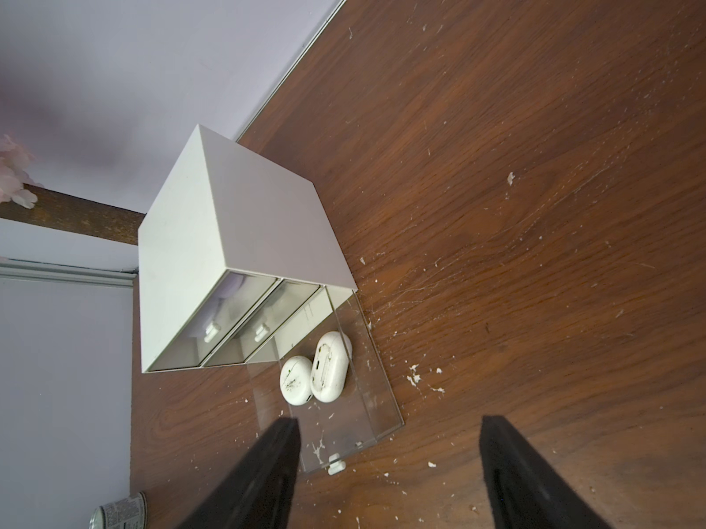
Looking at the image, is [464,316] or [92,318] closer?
[464,316]

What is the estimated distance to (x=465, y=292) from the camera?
252 millimetres

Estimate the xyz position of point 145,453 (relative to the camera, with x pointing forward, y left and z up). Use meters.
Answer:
(0.626, 0.412, -0.353)

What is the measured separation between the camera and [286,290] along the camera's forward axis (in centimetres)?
28.7

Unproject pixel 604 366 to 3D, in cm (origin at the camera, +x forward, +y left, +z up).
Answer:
(18.1, -16.7, -6.3)

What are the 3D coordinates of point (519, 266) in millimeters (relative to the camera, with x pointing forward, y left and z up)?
(226, -134, -1)

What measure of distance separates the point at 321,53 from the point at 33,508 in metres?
0.910

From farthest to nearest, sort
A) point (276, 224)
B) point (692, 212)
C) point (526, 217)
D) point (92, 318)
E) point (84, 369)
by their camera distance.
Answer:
point (92, 318) > point (84, 369) > point (276, 224) > point (526, 217) > point (692, 212)

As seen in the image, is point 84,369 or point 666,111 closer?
point 666,111

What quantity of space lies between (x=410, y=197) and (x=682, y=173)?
202 mm

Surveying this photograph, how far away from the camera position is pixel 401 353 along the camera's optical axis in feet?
0.930

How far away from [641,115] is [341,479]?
1.273 feet

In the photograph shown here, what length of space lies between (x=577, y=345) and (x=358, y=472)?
0.745 feet

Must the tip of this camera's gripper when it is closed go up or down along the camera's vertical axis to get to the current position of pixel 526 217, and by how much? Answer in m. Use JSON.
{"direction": "up", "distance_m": 0.087}

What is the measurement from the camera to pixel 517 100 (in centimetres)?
24.9

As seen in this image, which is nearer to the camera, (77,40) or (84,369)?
(77,40)

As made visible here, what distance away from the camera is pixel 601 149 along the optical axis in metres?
0.203

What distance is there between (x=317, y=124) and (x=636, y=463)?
463 mm

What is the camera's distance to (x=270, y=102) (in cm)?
53.6

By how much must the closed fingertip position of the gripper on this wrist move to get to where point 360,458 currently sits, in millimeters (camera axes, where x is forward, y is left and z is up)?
(199, 0, -129)

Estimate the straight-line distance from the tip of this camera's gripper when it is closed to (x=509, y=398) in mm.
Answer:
170

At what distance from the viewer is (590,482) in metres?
0.176

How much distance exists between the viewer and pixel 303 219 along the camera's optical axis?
0.346 metres

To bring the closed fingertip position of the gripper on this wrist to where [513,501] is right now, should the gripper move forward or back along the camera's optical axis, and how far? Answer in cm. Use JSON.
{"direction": "back", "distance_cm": 2.3}

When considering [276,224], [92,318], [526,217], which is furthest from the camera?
[92,318]

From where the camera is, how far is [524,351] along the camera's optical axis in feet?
0.702

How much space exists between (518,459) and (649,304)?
180 mm
